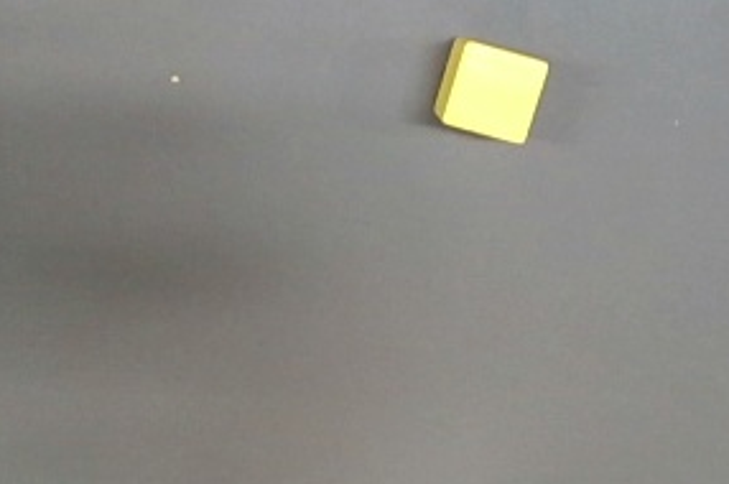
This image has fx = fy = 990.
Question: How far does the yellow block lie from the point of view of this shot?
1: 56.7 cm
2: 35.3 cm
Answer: 1: 56.7 cm

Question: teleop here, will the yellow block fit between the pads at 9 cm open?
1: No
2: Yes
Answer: 2: Yes

